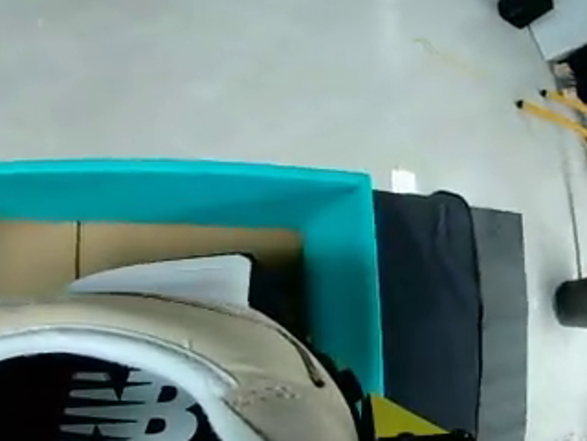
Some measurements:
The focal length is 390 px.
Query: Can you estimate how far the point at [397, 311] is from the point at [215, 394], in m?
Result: Measured point to point, the point at [215, 394] and the point at [397, 311] are 0.339 meters apart.
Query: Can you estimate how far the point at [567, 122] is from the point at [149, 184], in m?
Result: Measured point to point, the point at [149, 184] and the point at [567, 122] are 1.910 meters apart.
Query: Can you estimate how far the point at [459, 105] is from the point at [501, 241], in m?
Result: Measured point to point, the point at [501, 241] and the point at [459, 105] are 1.224 meters apart.
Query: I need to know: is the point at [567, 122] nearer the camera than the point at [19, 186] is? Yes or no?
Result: no
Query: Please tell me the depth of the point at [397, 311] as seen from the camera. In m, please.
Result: The depth at the point at [397, 311] is 0.379 meters.
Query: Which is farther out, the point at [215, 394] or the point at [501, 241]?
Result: For the point at [215, 394] versus the point at [501, 241], the deeper object is the point at [501, 241].
